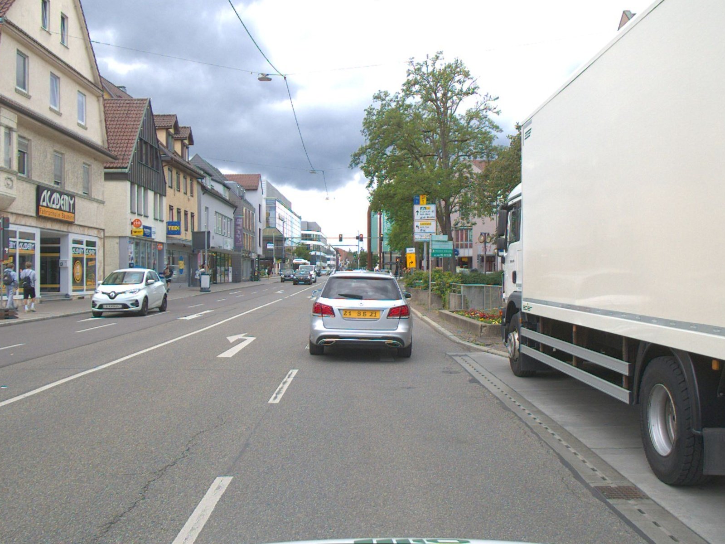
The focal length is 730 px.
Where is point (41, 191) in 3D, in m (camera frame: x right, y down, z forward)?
(-13.21, -3.13, 30.30)

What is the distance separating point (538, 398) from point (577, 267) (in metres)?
1.96

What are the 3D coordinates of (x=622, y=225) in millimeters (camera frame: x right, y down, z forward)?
(2211, -374, 6192)

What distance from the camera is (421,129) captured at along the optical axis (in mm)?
61234

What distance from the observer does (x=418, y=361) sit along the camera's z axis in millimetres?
12530

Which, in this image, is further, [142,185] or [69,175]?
[142,185]

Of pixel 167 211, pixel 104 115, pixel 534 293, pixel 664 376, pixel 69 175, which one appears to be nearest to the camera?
pixel 664 376

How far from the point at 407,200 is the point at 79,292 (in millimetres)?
24396

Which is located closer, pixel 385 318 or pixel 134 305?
pixel 385 318

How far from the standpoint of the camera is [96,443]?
6250 millimetres

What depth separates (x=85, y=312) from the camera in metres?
26.8

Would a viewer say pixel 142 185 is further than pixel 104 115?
Yes

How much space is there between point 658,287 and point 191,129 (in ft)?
184

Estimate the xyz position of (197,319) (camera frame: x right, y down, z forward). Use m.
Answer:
(-4.93, 1.35, 22.00)

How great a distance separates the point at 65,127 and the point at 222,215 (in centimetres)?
3952

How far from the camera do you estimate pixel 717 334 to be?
4562mm

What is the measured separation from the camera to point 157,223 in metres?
48.5

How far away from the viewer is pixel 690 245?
16.3ft

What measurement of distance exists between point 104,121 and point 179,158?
60.5 ft

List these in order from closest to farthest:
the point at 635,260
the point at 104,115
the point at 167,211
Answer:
the point at 635,260 → the point at 104,115 → the point at 167,211

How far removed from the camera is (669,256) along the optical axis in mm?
5307

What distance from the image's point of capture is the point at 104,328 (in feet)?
62.8

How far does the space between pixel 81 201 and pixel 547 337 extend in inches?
1208
